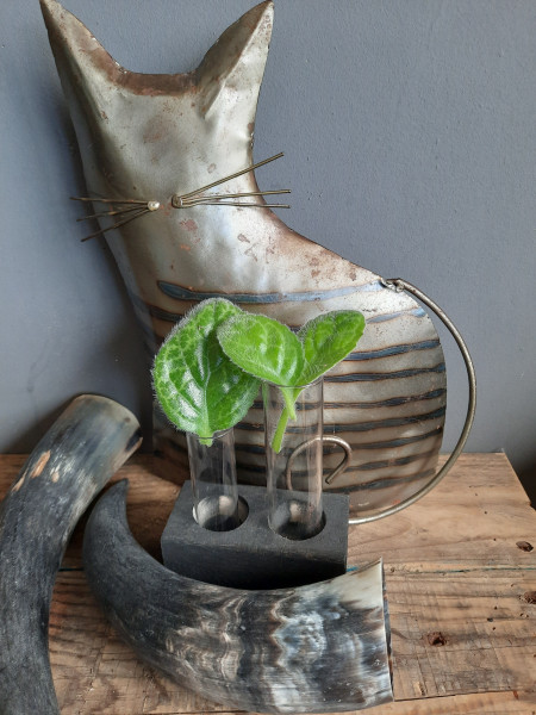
- Is the green leaf at (201, 374)'s width under 3.6 cm?
= No
- What's the physical length of the black stone base at (254, 546), in centimeters? Number only.
= 8.7
- Need to know how long the wire whisker at (237, 205) is before moving on. Measure in centimeters. Number only.
= 5.1
